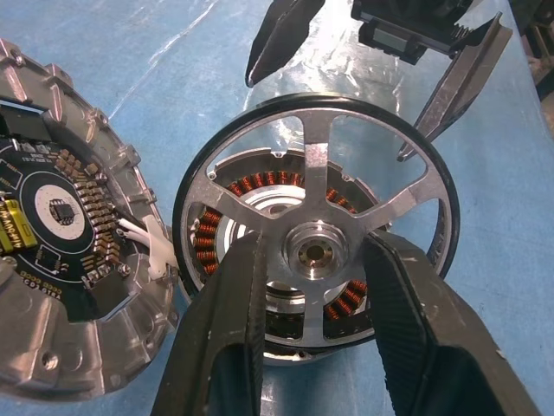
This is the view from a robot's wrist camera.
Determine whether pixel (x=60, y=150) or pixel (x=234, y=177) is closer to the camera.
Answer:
pixel (x=60, y=150)
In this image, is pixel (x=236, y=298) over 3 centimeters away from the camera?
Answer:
yes
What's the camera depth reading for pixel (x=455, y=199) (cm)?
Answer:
9.9
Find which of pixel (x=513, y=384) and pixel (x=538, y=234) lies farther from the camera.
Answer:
pixel (x=538, y=234)
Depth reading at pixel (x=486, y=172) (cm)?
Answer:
22.4
